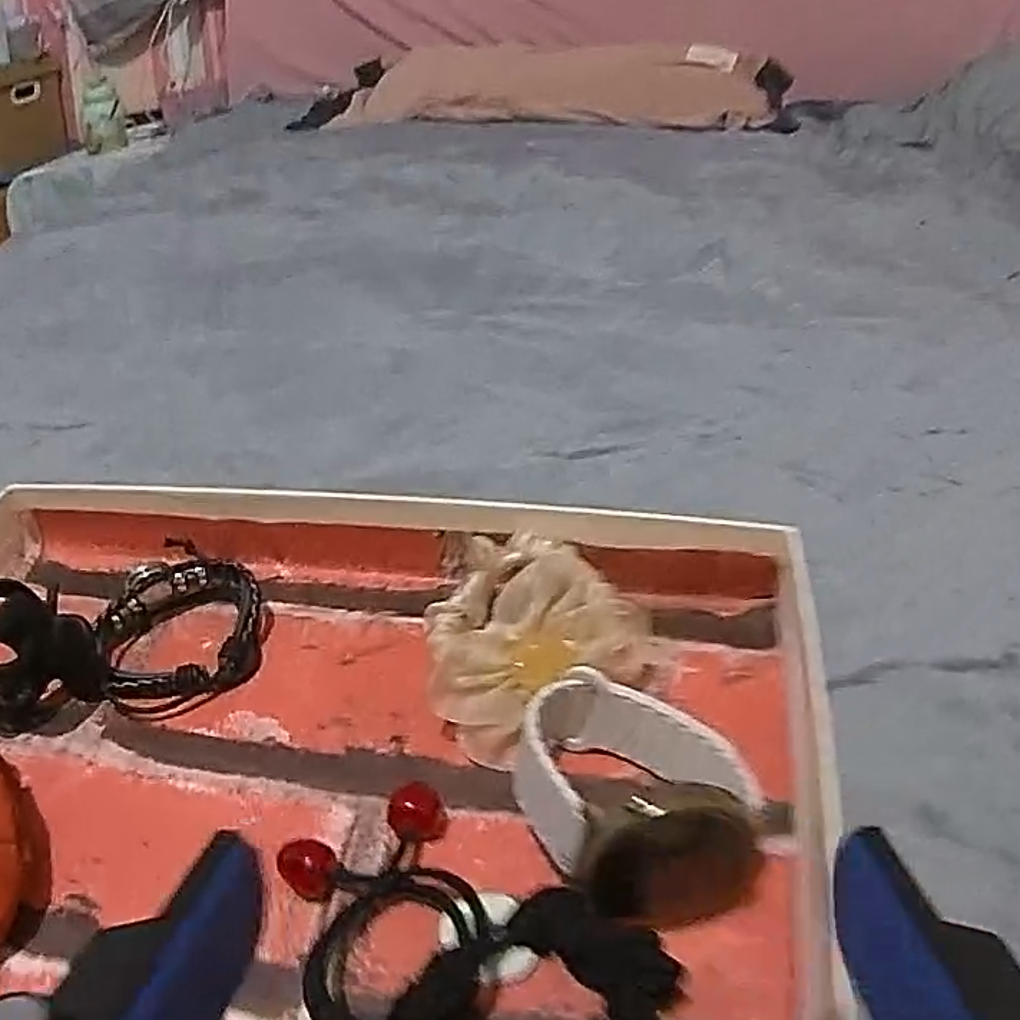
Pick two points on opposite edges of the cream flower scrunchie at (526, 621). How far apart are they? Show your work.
Actual size: about 6.4 cm
Edges: (428, 679), (606, 580)
Size in pixels = sqrt((606 - 428)^2 + (679 - 580)^2) = 204 px
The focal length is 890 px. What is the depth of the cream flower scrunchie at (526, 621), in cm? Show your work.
Distance from the camera = focal length * actual size / size in pixels = 890 * 6.4 / 204 = 27.9 cm
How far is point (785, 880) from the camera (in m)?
0.228
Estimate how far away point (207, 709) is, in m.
0.282
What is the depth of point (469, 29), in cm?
139.8
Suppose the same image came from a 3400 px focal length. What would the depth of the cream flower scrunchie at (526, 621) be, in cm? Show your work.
Distance from the camera = focal length * actual size / size in pixels = 3400 * 6.4 / 204 = 106.7 cm
